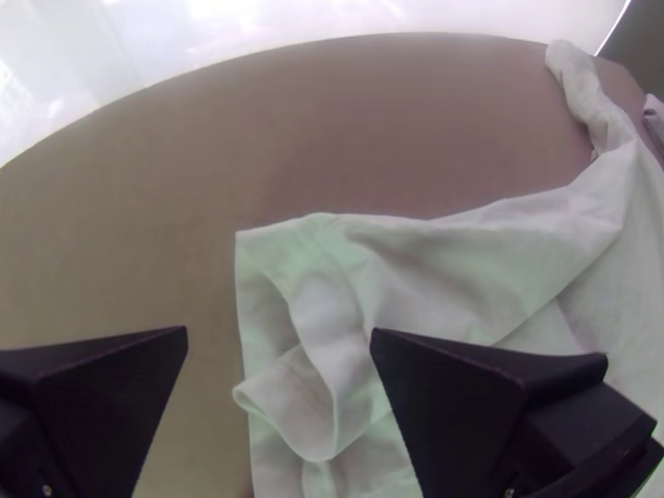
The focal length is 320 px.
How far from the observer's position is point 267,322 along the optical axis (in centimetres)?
14.1

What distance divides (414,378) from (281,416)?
0.208 feet

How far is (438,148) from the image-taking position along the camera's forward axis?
21.0cm

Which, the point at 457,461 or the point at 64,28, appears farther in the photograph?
the point at 64,28

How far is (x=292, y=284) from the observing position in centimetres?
13.1

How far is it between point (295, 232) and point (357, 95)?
5.59 inches

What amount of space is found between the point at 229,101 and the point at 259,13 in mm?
104

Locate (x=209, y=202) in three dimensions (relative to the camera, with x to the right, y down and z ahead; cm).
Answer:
(-7.4, -2.9, 18.2)

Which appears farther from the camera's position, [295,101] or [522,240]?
[295,101]

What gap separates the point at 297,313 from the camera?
12.3 centimetres

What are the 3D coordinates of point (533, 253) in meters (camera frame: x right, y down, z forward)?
(0.109, 0.002, 0.146)

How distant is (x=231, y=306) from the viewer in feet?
0.54

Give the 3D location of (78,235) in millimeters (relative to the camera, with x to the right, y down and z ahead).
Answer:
(-172, -10, 167)

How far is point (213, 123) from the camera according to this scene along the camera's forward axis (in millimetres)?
201

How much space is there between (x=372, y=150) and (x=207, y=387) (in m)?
0.18

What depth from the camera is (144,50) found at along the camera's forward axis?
209 millimetres

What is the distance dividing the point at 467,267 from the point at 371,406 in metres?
0.08

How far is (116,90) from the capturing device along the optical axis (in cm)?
22.3

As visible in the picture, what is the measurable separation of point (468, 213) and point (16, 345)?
33.2 centimetres

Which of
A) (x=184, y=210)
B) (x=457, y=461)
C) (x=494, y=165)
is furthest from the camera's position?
(x=494, y=165)

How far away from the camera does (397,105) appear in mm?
219

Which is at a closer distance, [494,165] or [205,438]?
[205,438]

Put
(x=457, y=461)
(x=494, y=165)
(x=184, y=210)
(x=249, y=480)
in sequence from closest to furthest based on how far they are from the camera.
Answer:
(x=457, y=461), (x=249, y=480), (x=184, y=210), (x=494, y=165)
